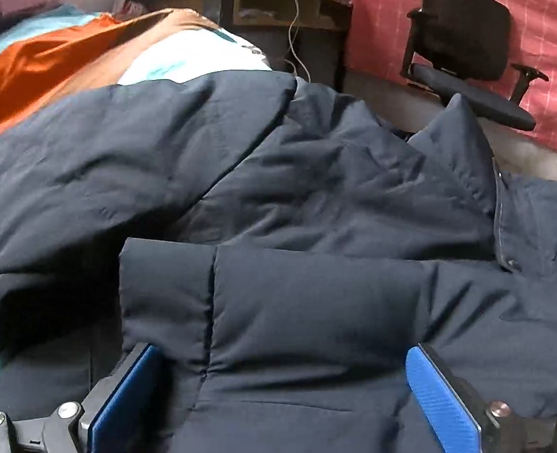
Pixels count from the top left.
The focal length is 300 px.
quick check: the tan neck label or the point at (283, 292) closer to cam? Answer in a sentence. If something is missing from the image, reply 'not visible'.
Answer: not visible
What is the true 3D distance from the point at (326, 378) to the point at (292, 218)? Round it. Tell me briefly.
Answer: Just about 7 cm.
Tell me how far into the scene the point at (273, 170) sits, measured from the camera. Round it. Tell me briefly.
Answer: Around 15 cm.
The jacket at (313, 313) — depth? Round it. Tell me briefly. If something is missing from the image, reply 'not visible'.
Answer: Maybe 11 cm.
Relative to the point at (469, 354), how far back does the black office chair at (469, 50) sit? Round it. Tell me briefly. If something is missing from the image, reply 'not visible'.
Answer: Roughly 83 cm.
